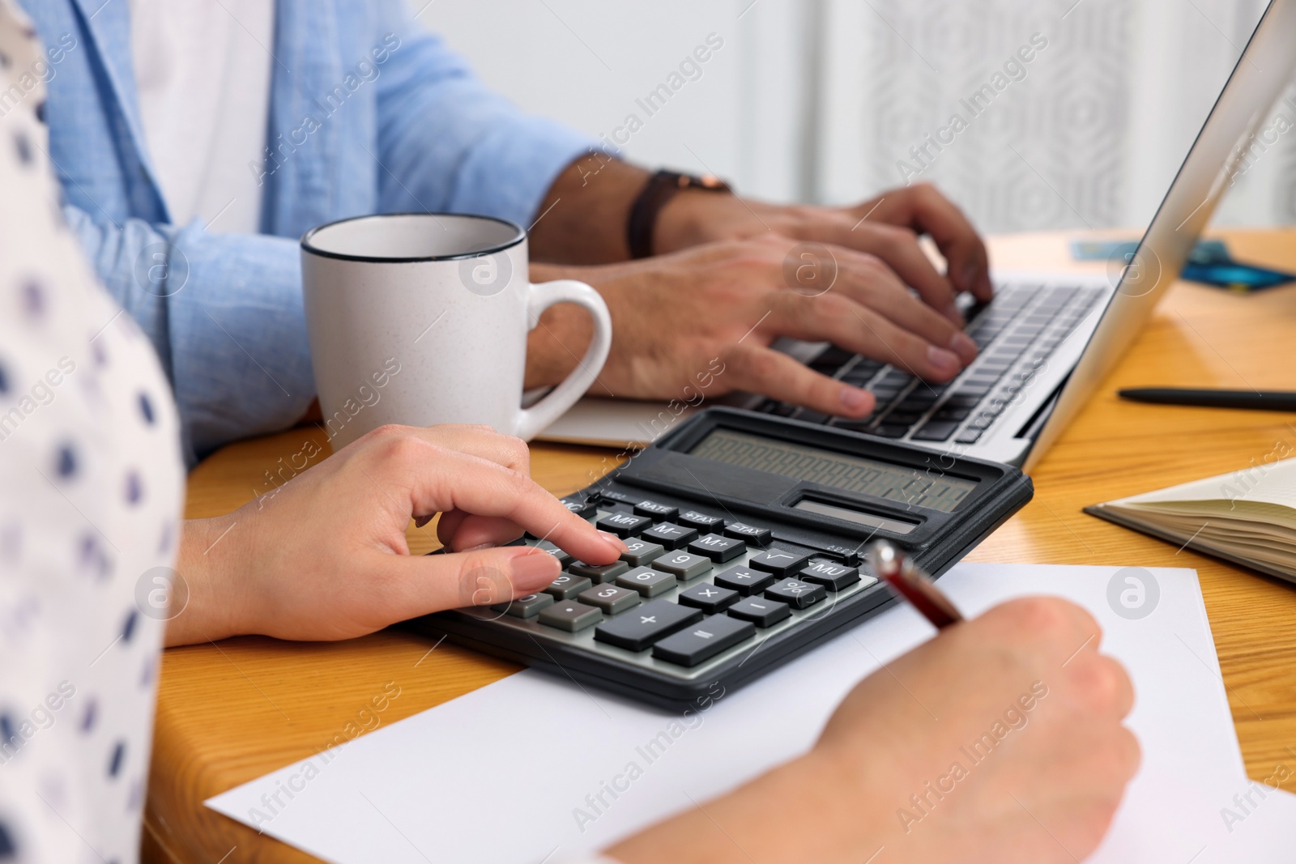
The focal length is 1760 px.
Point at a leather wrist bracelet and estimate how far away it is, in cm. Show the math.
Location: (658, 201)
Edges: (626, 237), (710, 175)
Span in the image = √((710 − 626)² + (237 − 175)²) = 104 px
Physical span ≈ 5.7 cm
Depth = focal length × physical span ÷ span in the image = 1760 × 5.7 ÷ 104 = 96.5 cm
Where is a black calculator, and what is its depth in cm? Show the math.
Location: (739, 553)
Edges: (423, 631), (1008, 466)
Span in the image = √((1008 − 423)² + (631 − 466)²) = 608 px
Physical span ≈ 20.5 cm
Depth = focal length × physical span ÷ span in the image = 1760 × 20.5 ÷ 608 = 59.3 cm
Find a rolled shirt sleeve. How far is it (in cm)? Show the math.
Location: (213, 321)
Edges: (73, 207), (293, 423)
Span in the image = √((293 − 73)² + (423 − 207)²) = 308 px
Physical span ≈ 12.9 cm
Depth = focal length × physical span ÷ span in the image = 1760 × 12.9 ÷ 308 = 73.7 cm
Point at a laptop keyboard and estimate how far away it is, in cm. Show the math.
Location: (978, 386)
Edges: (757, 410), (1099, 295)
Span in the image = √((1099 − 757)² + (410 − 295)²) = 361 px
Physical span ≈ 15.9 cm
Depth = focal length × physical span ÷ span in the image = 1760 × 15.9 ÷ 361 = 77.5 cm
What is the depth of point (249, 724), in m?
0.540
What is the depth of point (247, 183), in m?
0.917
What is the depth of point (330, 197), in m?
0.918
